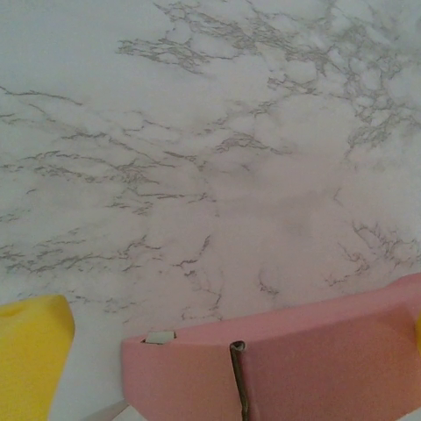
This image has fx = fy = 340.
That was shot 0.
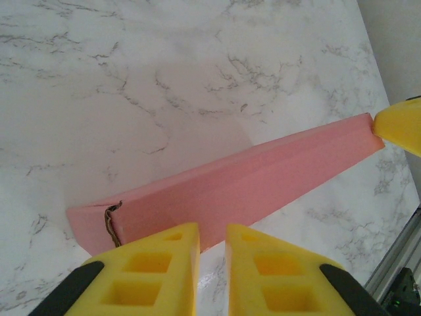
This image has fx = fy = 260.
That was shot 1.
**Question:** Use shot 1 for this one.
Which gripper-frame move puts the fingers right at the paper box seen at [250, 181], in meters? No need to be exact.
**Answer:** right by 0.02 m; up by 0.01 m; forward by 0.03 m

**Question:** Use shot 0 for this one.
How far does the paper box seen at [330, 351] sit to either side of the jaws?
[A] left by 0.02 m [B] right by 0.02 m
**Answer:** [B]

